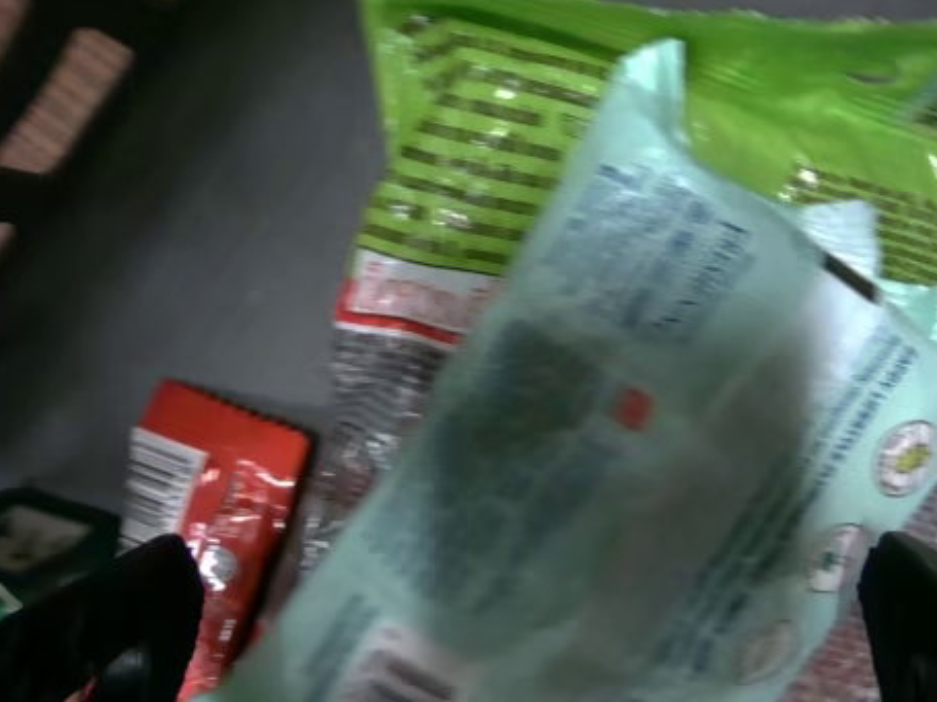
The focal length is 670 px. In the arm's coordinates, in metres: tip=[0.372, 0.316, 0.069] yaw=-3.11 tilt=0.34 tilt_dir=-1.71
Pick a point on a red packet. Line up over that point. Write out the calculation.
Red packet: pixel (215, 455)
Spot straight below the gripper: (516, 461)
Gap right in the picture ≈ -0.062 m
Gap up in the picture ≈ 0.003 m
Picture right, in the arm's axes = (cos(yaw), sin(yaw)) = (cos(-3.11), sin(-3.11)) = (-1.000, -0.032)
Picture up, in the arm's axes = (-sin(yaw), cos(yaw)) = (0.032, -1.000)
Move = gap right · picture right + gap up · picture up = -0.062 · (-1.000, -0.032) + 0.003 · (0.032, -1.000) = (0.062, -0.001) m
Target = tip + move = (0.372, 0.316) + (0.062, -0.001) = (0.434, 0.315) m
Length of the move = √(0.062² + (-0.001)²) = 0.062 m
Lined up already (within 0.02 m)? 0.062 ≥ 0.02, so no
